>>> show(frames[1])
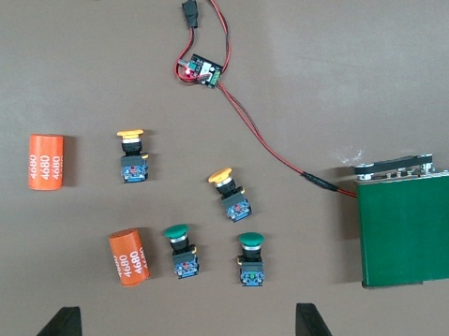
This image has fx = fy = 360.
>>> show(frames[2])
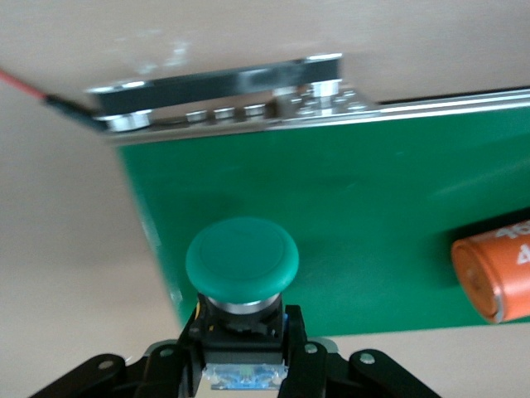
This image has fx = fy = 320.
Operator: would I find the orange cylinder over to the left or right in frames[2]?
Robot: right
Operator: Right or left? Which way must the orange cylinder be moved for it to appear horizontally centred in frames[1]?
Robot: right
